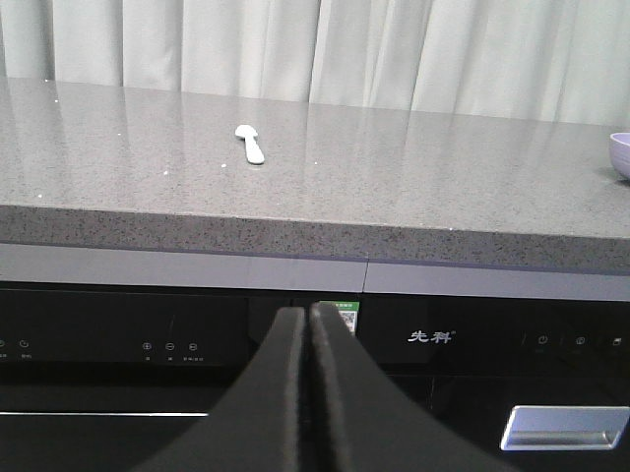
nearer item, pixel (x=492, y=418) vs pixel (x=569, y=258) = pixel (x=569, y=258)
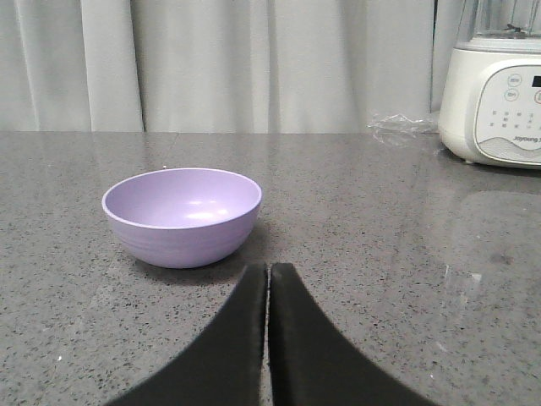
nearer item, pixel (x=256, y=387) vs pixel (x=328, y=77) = pixel (x=256, y=387)
